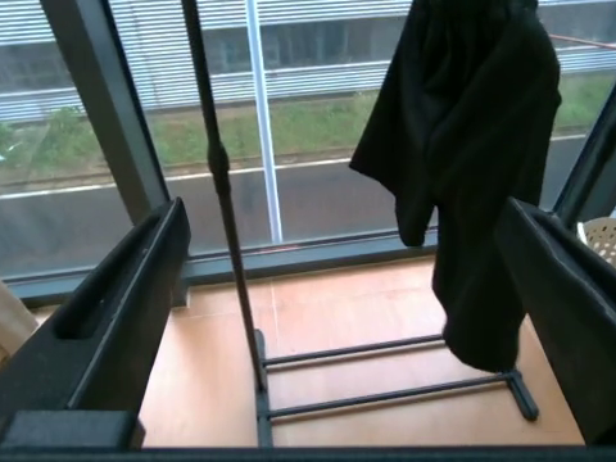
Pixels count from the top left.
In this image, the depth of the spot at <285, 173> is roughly 1.387 meters.
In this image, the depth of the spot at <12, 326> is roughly 1.312 meters.
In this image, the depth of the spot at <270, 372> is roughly 1.281 meters.
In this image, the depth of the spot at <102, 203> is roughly 1.323 meters.
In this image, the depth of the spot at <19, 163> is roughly 1.170 meters.
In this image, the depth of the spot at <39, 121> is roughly 1.106 meters.
